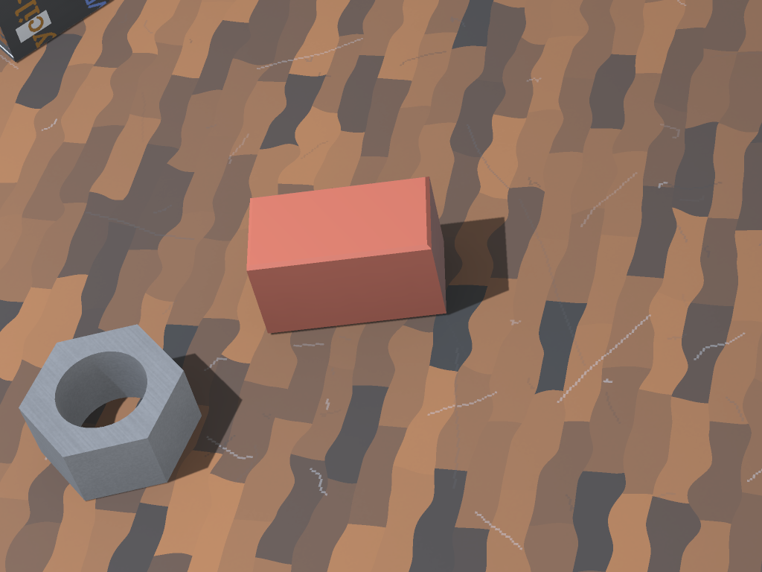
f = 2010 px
**Question:** Looking at this photo, what's the depth of the block seen at (347, 255)? Tell me briefly.
**Answer:** That's 0.529 m.

**Question:** What's the distance to the nut seen at (100, 382) from the camera position? Tell me briefly.
**Answer:** Close to 0.541 m.

**Question:** depth from camera for point (103, 153)
Tell me briefly.
**Answer:** Estimated at 0.611 m.

**Question:** If you stretched a string from the nut seen at (100, 382) straight to point (103, 153), how long would it be? Tell me briefly.
**Answer:** About 0.096 m, straight-line.

**Question:** How far does point (335, 239) lie from the point of view of this shot? Tell me briefly.
**Answer:** Point (335, 239) sits about 0.533 m away.

**Question:** Camera distance of point (275, 304)? Tell me briefly.
**Answer:** It's roughly 0.543 m from the lens.

**Question:** I'd like to know the distance between the block seen at (347, 255) and point (440, 523). Tell me briefly.
**Answer:** Best guess: 0.076 m.

**Question:** What's the depth of point (719, 300) in this frame? Tell me briefly.
**Answer:** I'd say 0.534 m.

